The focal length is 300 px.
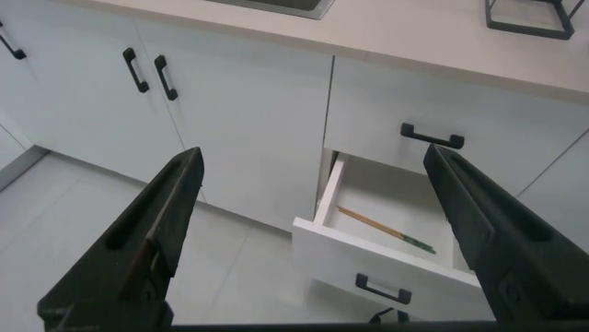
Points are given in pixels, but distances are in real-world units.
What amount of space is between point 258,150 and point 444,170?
1.977ft

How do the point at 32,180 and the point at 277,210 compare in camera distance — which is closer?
the point at 277,210

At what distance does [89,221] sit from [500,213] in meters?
1.239

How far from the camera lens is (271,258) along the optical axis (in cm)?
99.1

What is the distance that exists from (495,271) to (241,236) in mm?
994

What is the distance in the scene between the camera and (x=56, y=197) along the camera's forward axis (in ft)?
3.616

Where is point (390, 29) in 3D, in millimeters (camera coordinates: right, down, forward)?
(160, -223, 483)

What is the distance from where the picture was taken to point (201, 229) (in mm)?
1046

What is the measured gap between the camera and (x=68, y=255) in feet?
3.226

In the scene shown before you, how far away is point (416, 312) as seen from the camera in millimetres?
601

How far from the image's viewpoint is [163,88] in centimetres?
64.9

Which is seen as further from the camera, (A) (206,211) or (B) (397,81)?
(A) (206,211)

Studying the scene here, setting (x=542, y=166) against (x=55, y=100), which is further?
(x=55, y=100)

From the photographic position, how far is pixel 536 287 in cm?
7.1

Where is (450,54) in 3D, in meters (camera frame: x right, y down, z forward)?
(0.229, -0.163, 0.431)

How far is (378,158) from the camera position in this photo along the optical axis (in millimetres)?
595

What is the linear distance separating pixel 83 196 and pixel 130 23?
32.17 inches
